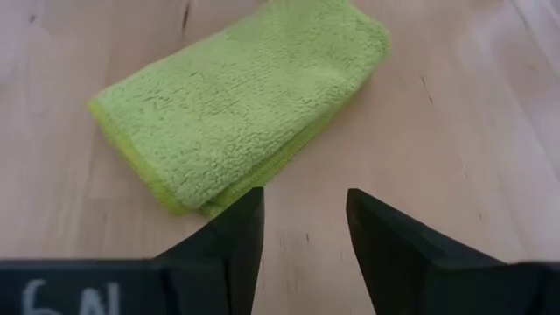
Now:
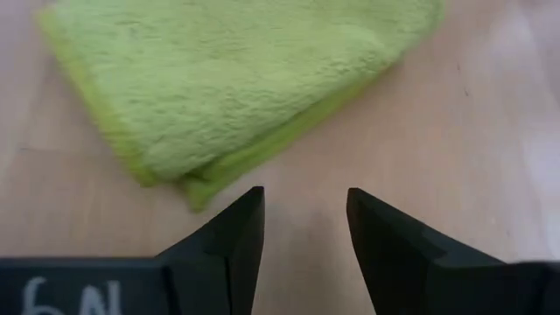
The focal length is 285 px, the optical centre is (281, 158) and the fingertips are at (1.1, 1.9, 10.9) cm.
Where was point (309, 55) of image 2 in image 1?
[286, 98]
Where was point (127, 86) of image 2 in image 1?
[157, 147]
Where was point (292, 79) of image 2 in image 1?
[275, 119]
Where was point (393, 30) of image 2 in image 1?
[351, 66]
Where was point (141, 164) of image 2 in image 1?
[173, 201]
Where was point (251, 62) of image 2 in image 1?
[242, 112]
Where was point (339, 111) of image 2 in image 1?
[322, 133]
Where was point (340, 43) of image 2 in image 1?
[310, 83]
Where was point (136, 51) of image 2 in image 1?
[158, 119]
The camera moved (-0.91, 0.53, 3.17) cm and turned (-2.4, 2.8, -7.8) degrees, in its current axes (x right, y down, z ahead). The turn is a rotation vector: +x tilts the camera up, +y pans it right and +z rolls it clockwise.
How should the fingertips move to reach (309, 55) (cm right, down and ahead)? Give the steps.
Match in image 1: (286, 98)
Lens distortion: small
Without the rotation = (286, 98) rotated by (2.4, -2.8, 7.8) degrees = (281, 86)
Parallax in y = 86 - 55 = 31 px
Pixels from centre = 86 - 158 = -72 px
Depth = (focal length * move down - pixels from centre * move ahead) / parallax = (285 * 0.53 - (-72) * 3.17) / 31 = (151.05 - (-228.24)) / 31 = 379.29 / 31 = 12.2 cm
Right of the camera = (x - centre x) * depth / focal length = (309 - 281) * 12.2 / 285 = 1.2 cm
Down from the camera = (y - centre y) * depth / focal length = (55 - 158) * 12.2 / 285 = -4.4 cm
Offset = (right, down, depth) - fingertips = (1.2, -4.4, 12.2) - (1.1, 1.9, 10.9) = (0.1, -6.3, 1.3) cm
Would closing now pinch that exact spot? no
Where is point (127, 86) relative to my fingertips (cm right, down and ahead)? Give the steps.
Match in image 1: (157, 147)
Lens distortion: small
Without the rotation = (157, 147) rotated by (2.4, -2.8, 7.8) degrees = (143, 117)
Parallax in y = 117 - 86 = 31 px
Pixels from centre = 117 - 158 = -41 px
Depth = (focal length * move down - pixels from centre * move ahead) / parallax = (285 * 0.53 - (-41) * 3.17) / 31 = (151.05 - (-129.97)) / 31 = 281.02 / 31 = 9.1 cm
Right of the camera = (x - centre x) * depth / focal length = (127 - 281) * 9.1 / 285 = -4.9 cm
Down from the camera = (y - centre y) * depth / focal length = (86 - 158) * 9.1 / 285 = -2.3 cm
Offset = (right, down, depth) - fingertips = (-4.9, -2.3, 9.1) - (1.1, 1.9, 10.9) = (-6.0, -4.2, -1.8) cm
Would closing now pinch that exact spot? no
